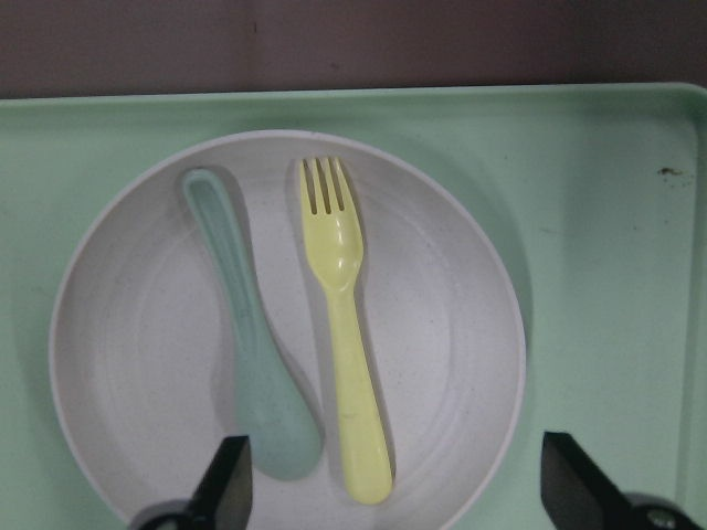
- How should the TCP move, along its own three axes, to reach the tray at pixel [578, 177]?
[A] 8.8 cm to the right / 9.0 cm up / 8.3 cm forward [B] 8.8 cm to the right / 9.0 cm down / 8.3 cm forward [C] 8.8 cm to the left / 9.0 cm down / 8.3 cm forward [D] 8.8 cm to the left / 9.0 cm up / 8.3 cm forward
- [A] 8.8 cm to the right / 9.0 cm up / 8.3 cm forward
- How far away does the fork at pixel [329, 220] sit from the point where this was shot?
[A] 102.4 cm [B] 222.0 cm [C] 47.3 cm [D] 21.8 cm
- [D] 21.8 cm
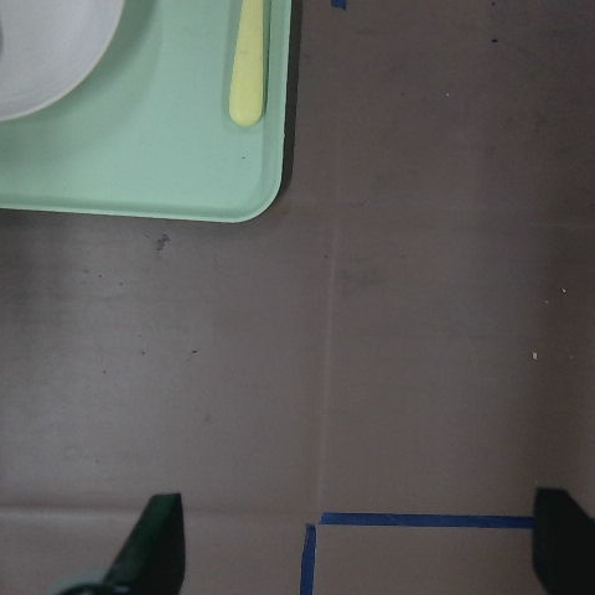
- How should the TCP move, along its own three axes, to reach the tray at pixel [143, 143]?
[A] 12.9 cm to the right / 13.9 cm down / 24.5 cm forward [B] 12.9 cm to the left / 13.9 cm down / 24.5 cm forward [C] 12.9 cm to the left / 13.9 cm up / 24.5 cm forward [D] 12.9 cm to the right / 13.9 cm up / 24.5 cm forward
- [C] 12.9 cm to the left / 13.9 cm up / 24.5 cm forward
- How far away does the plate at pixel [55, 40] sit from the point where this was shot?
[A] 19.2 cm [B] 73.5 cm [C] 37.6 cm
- [C] 37.6 cm
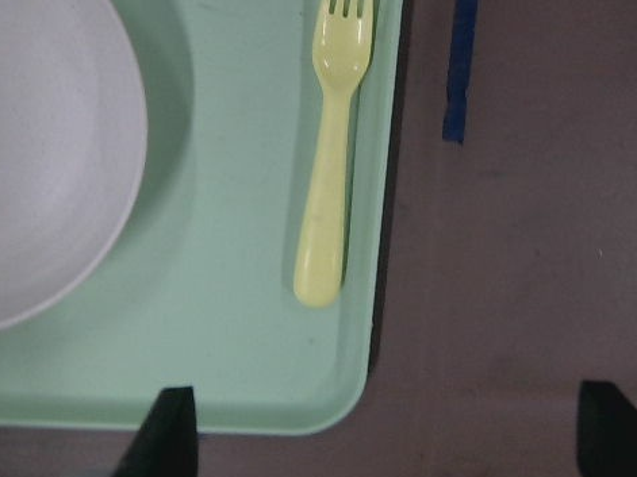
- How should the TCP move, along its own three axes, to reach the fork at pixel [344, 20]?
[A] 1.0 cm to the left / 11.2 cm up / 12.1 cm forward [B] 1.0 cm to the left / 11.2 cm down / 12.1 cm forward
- [A] 1.0 cm to the left / 11.2 cm up / 12.1 cm forward
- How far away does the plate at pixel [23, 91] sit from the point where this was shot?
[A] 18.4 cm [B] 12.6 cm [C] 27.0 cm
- [C] 27.0 cm
